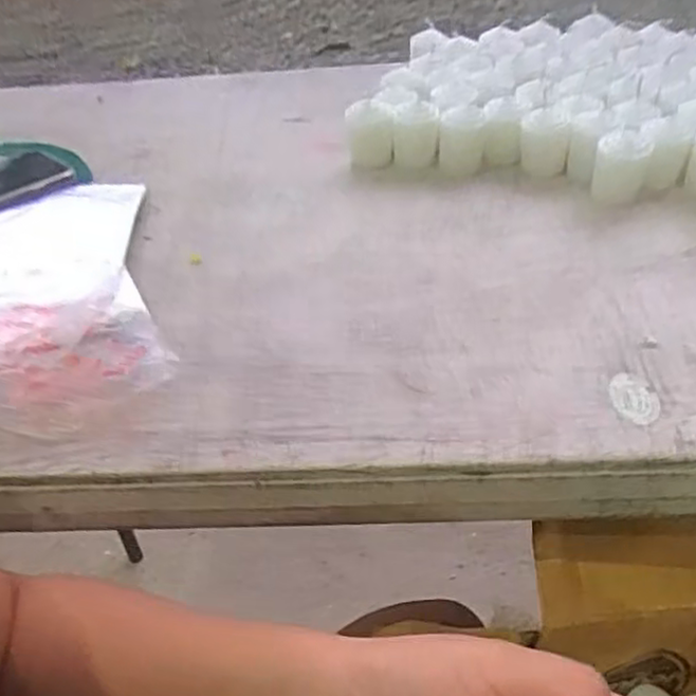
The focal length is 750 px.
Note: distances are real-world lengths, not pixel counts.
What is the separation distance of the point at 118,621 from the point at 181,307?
245 mm

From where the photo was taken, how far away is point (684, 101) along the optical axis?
2.105 ft

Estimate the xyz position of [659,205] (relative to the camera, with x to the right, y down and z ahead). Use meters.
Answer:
(0.235, -0.101, 0.602)

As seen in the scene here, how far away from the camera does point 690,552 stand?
1.564ft

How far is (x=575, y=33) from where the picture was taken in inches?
30.17

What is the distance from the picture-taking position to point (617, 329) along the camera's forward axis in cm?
47.6

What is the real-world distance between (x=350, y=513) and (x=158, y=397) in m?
0.131

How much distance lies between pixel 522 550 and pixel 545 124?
13.45 inches

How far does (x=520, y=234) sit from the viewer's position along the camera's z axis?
56.6 centimetres

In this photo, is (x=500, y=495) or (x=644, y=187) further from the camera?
(x=644, y=187)

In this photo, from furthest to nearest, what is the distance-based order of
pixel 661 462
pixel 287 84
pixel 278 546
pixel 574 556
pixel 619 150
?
pixel 287 84 > pixel 619 150 > pixel 278 546 > pixel 574 556 > pixel 661 462

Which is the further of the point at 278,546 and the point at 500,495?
the point at 278,546

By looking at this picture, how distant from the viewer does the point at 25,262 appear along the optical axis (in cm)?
53.2

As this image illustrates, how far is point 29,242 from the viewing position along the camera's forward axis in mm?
560

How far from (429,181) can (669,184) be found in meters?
0.180

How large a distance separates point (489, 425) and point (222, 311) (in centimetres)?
19.5

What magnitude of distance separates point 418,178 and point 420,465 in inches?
12.38

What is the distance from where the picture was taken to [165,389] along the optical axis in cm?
43.7

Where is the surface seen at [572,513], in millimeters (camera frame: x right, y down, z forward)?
(126, 94, 411)

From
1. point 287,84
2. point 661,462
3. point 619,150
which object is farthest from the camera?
point 287,84

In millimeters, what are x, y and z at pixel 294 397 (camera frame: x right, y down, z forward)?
(-32, 31, 438)

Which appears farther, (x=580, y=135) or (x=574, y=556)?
(x=580, y=135)

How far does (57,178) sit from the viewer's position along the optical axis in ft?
2.126
